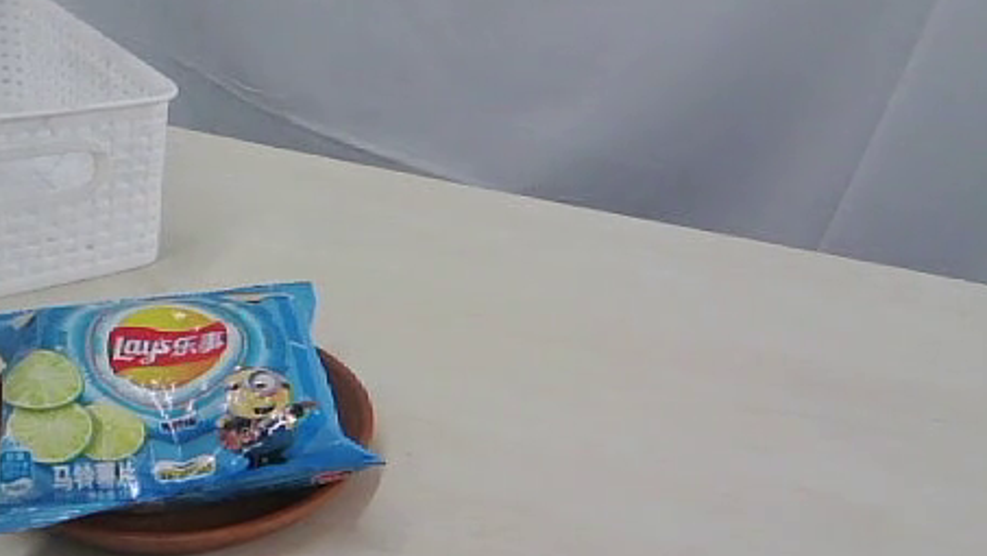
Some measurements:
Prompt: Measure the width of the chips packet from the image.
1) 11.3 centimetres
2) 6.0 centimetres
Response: 1

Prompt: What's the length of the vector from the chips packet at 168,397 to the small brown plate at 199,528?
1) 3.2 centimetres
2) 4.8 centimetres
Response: 2

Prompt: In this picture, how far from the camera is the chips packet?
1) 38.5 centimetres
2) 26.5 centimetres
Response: 1

